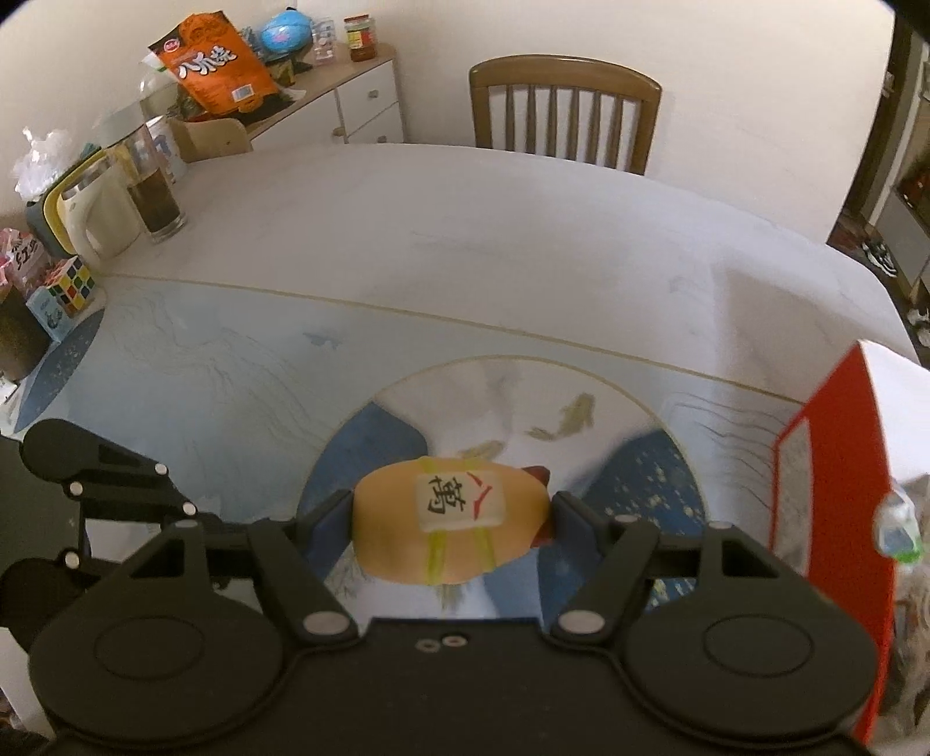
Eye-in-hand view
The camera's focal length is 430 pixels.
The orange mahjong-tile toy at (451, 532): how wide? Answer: around 0.040 meters
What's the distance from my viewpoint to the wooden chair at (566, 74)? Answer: around 0.779 meters
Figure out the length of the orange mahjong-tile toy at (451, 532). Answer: around 0.062 meters
